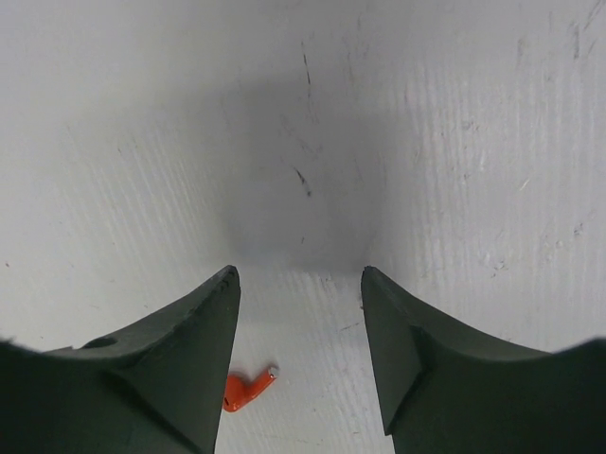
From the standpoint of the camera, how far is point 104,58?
13.6cm

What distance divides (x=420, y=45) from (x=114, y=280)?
162mm

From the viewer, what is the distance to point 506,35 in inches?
4.71

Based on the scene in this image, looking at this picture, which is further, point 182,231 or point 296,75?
point 182,231

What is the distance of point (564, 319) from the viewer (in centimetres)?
15.4

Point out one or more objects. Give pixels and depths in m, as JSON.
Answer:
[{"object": "off-centre red earbud", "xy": [248, 389], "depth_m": 0.180}]

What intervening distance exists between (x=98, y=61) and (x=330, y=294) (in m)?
0.130

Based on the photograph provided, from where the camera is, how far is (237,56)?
0.429ft

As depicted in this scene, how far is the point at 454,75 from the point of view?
0.412 feet

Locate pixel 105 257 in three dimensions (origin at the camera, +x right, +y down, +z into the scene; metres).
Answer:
(-0.091, 0.013, 0.168)

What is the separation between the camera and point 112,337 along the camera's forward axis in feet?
0.261

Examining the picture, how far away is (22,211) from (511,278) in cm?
21.4

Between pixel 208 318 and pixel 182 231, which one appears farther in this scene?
pixel 182 231

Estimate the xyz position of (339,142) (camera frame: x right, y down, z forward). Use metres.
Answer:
(0.013, -0.033, 0.138)

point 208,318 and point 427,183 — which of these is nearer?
point 208,318

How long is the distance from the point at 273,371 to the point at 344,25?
0.151 metres

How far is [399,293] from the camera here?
111 millimetres

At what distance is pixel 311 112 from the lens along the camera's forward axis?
0.135 meters
